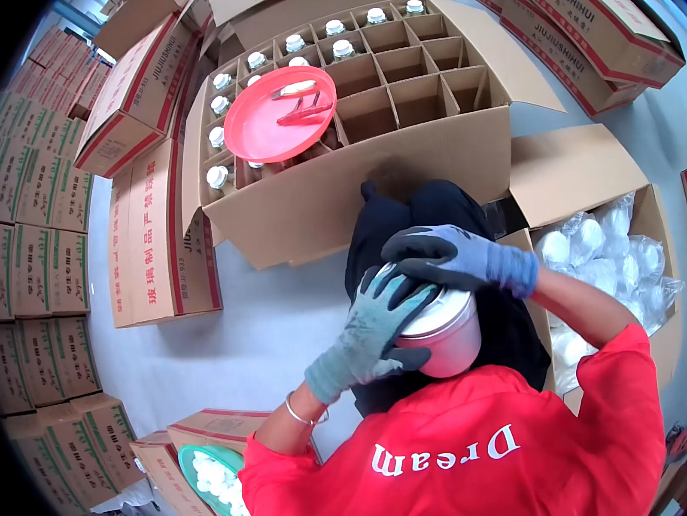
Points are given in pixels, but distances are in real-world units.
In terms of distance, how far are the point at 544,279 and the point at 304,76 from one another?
55.0 cm

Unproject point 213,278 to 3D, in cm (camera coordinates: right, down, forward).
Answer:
(-52.2, 8.2, 95.9)

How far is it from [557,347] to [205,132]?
3.410 ft

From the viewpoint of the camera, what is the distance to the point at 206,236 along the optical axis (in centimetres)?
96.3

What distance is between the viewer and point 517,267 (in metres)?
0.23

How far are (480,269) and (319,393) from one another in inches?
8.80

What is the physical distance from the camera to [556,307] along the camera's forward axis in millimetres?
225

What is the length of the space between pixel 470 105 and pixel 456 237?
1.621ft

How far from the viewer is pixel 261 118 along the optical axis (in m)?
0.48

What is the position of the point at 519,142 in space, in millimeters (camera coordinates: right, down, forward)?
(435, -294, 505)

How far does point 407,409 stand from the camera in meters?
0.36

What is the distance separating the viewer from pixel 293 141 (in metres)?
0.45

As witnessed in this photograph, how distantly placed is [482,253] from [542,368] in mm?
318

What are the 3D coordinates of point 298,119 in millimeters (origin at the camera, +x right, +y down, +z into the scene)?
(-90, -260, 444)

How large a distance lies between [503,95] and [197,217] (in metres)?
1.07

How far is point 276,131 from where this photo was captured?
0.46 meters

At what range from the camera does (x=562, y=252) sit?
1.447ft

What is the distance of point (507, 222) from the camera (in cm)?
58.8
